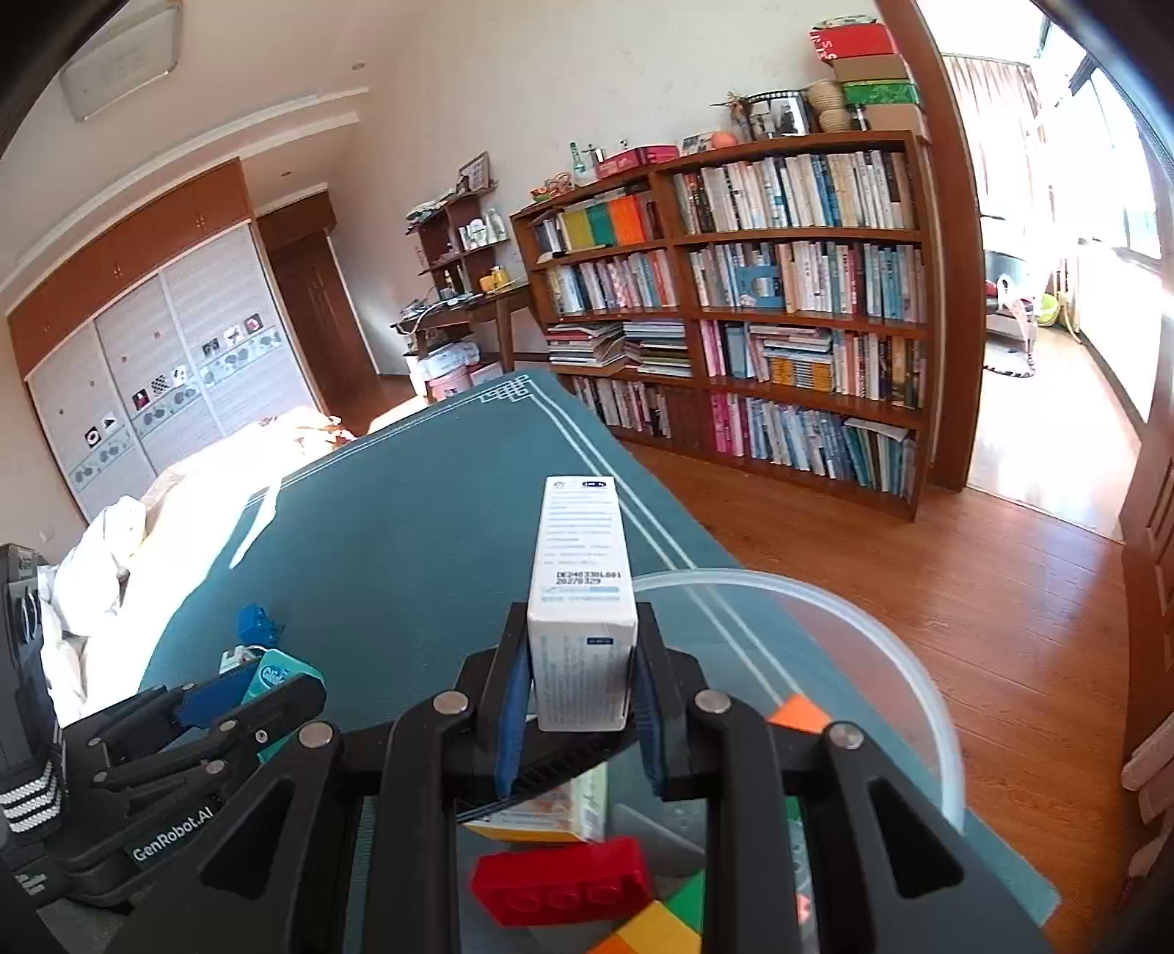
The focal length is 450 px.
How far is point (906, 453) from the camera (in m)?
1.068
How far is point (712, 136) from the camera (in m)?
0.949
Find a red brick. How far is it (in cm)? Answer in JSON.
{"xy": [560, 881], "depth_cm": 11.6}
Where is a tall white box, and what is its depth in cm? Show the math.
Location: (584, 585)
Edge pixels: (527, 603), (635, 603)
Span in the image = 635 - 527 = 108 px
True span ≈ 2.5 cm
Depth = focal length * true span / span in the image = 450 * 2.5 / 108 = 10.4 cm
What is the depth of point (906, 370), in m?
0.954
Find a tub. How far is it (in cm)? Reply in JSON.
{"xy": [910, 660], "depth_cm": 14.3}
